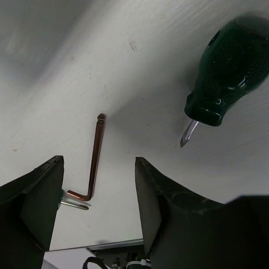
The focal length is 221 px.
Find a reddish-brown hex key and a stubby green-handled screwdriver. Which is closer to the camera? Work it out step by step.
Reddish-brown hex key: pixel (94, 157), depth ≈ 22.9 cm
Stubby green-handled screwdriver: pixel (234, 62), depth ≈ 10.7 cm
Depths: 10.7 < 22.9
Closer to the camera: stubby green-handled screwdriver
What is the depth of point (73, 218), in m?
0.34
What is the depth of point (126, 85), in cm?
16.8
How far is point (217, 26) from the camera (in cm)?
12.5
